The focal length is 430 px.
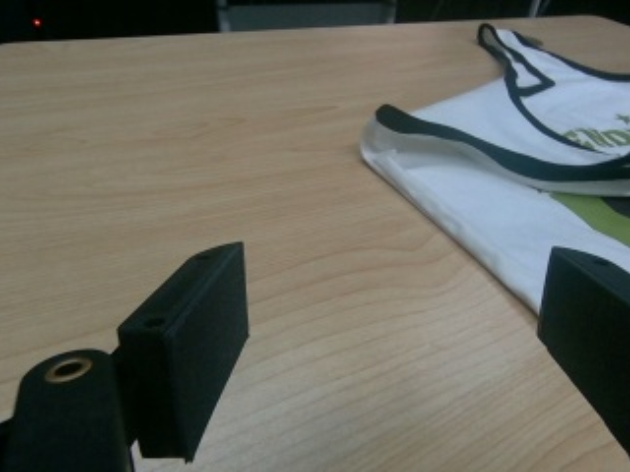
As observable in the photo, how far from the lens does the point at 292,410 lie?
0.484ft

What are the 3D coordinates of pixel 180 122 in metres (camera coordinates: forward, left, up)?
(0.300, 0.091, 0.077)

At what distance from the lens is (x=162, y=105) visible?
12.55 inches

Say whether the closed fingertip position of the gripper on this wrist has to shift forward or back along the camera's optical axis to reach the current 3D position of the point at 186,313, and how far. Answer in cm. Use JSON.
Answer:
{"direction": "back", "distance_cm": 4.1}

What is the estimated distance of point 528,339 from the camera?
0.171m

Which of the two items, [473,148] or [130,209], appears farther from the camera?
[473,148]

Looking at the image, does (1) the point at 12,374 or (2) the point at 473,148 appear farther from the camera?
(2) the point at 473,148

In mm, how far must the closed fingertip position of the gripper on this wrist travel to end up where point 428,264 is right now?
98

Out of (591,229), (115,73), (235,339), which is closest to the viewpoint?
(235,339)

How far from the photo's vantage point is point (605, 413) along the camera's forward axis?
74 mm

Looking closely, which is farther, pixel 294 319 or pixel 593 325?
pixel 294 319

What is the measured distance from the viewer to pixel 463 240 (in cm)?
21.2

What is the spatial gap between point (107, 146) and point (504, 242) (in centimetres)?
23.9

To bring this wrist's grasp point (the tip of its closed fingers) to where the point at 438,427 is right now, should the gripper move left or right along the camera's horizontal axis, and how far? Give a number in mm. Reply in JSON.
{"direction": "right", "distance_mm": 23}

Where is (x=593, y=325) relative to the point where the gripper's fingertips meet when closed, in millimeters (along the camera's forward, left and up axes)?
(-34, -34, -10)

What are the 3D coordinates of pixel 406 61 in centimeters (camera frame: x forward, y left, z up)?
(42.0, -9.2, 17.4)

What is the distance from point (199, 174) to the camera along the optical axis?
253 millimetres

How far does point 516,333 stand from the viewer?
173mm

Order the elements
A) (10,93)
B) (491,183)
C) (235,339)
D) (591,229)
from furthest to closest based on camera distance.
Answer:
(10,93) > (491,183) > (591,229) > (235,339)

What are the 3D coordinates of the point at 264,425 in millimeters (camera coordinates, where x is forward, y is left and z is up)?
(144, 16, -63)

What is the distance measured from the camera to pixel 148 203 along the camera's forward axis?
232 millimetres

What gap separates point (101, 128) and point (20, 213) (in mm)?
89

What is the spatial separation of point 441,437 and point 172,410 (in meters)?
0.106

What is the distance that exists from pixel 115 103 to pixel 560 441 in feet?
1.088

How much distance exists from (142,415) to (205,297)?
0.021m

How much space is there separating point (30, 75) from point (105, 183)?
0.174m

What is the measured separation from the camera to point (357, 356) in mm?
164
